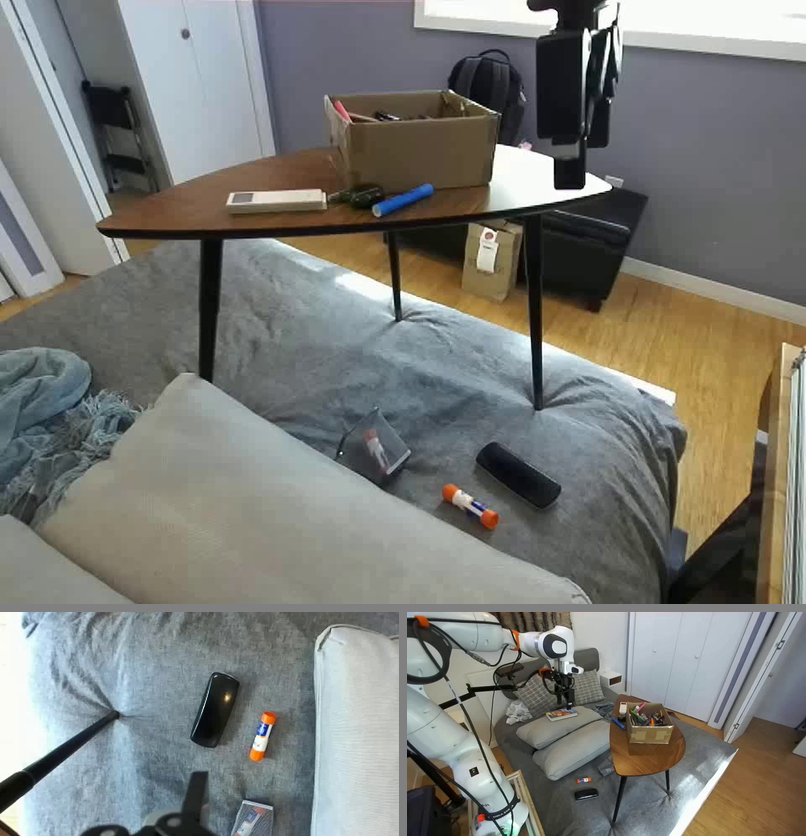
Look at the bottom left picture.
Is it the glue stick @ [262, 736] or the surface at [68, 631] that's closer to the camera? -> glue stick @ [262, 736]
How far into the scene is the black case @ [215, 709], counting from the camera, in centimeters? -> 76.8
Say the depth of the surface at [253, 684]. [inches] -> 30.1
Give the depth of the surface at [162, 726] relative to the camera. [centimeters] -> 81.4
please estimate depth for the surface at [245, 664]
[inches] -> 30.2
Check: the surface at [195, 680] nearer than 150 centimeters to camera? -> Yes
